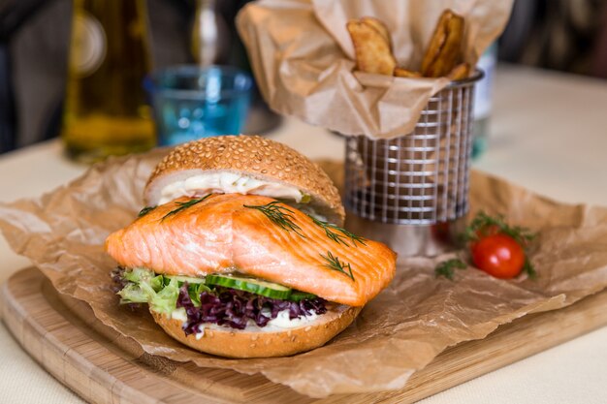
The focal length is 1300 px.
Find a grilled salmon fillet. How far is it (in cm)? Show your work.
Position in the image: (255, 246)
Edge pixels: (110, 234), (395, 267)
Apparent size = √((395 − 110)² + (267 − 234)²) = 287 px
True size ≈ 14.9 cm
Depth = focal length × true size / apparent size = 1300 × 14.9 / 287 = 67.5 cm
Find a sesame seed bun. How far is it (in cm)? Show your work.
Position in the image: (263, 338)
Edge pixels: (172, 336), (352, 321)
Apparent size = √((352 − 172)² + (336 − 321)²) = 181 px
True size ≈ 9.2 cm
Depth = focal length × true size / apparent size = 1300 × 9.2 / 181 = 66.1 cm
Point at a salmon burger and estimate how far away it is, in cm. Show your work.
Position in the image: (245, 250)
Edge pixels: (110, 234), (385, 287)
Apparent size = √((385 − 110)² + (287 − 234)²) = 280 px
True size ≈ 14.6 cm
Depth = focal length × true size / apparent size = 1300 × 14.6 / 280 = 67.8 cm
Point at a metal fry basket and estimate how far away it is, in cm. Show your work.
Position in the image: (414, 177)
Edge pixels: (379, 239), (478, 71)
Apparent size = √((478 − 379)² + (239 − 71)²) = 195 px
True size ≈ 12.2 cm
Depth = focal length × true size / apparent size = 1300 × 12.2 / 195 = 81.3 cm
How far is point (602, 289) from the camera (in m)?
0.757
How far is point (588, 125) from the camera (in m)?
1.157
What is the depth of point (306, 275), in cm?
66.4
